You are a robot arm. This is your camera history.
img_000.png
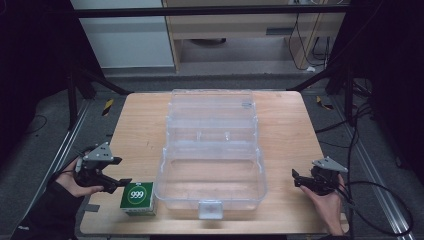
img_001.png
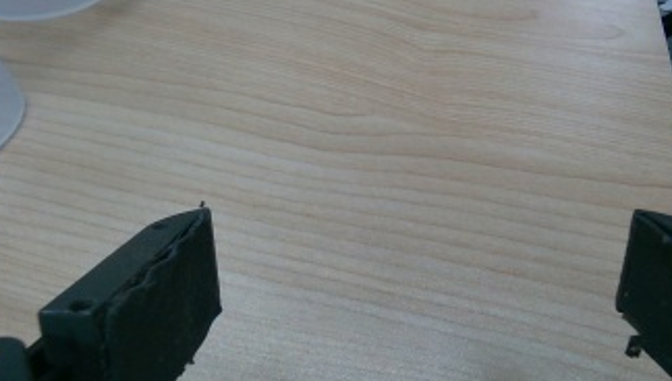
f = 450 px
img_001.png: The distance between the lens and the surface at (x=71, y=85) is 202 millimeters.
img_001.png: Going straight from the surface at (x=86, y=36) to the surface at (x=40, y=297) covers 132 millimeters.
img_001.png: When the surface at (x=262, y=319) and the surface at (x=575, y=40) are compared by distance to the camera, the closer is the surface at (x=262, y=319).
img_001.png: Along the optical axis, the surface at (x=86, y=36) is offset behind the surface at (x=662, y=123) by 37 millimeters.
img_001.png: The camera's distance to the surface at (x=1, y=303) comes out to 145 millimeters.
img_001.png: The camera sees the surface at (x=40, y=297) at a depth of 146 millimeters.
